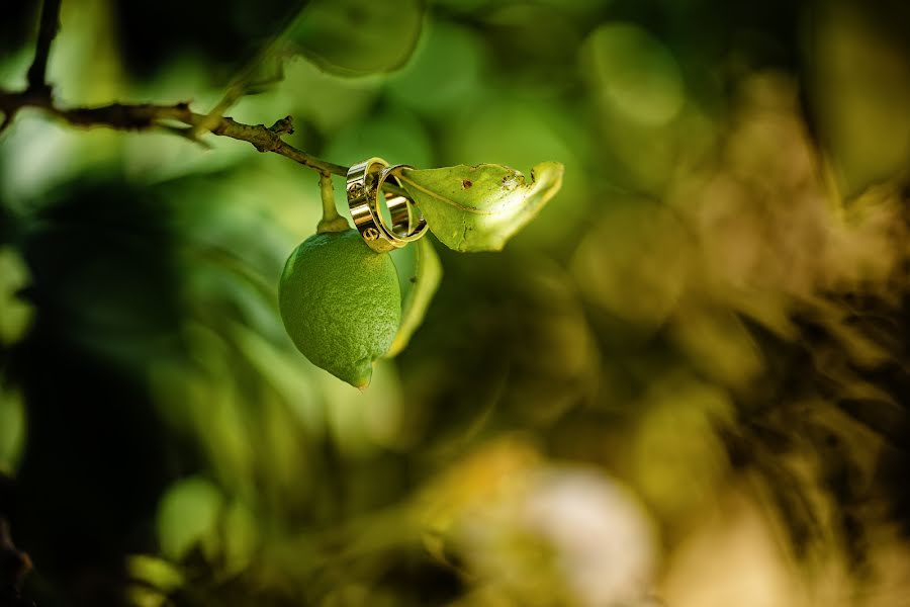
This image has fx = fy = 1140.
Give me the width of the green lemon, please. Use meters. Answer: 0.029
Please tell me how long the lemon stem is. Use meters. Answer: 0.015
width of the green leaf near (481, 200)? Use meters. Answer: 0.019
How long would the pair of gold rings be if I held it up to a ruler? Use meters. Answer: 0.022
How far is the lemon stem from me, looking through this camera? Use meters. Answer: 0.283
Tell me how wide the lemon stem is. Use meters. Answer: 0.004
